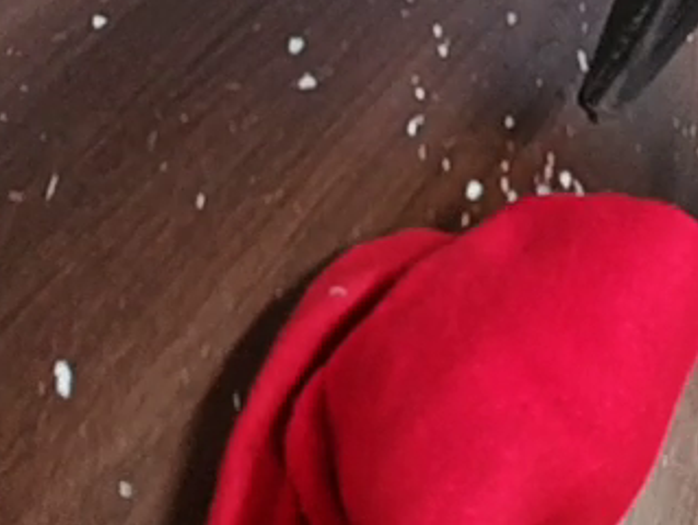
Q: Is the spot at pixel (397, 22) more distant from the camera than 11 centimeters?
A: Yes
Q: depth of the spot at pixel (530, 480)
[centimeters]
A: ~8.0 centimeters
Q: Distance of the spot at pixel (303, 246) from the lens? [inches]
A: ~5.2 inches
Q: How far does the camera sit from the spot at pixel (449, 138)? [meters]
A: ~0.151 meters
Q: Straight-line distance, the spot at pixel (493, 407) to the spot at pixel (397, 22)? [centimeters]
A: ~10.6 centimeters
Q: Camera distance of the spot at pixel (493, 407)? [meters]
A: ~0.084 meters
